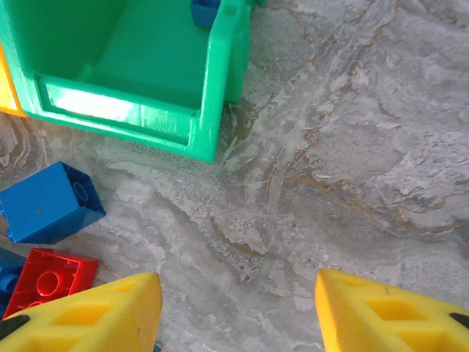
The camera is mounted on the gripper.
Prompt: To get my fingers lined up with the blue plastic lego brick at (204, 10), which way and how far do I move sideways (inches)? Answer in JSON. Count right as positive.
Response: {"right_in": -0.9}

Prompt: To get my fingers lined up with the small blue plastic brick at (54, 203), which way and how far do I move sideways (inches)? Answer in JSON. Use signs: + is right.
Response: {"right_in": -4.0}

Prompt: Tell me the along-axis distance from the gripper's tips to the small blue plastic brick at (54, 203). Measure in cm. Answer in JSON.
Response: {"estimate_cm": 6.6}

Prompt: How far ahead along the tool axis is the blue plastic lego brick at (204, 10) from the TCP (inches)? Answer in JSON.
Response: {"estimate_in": 6.3}

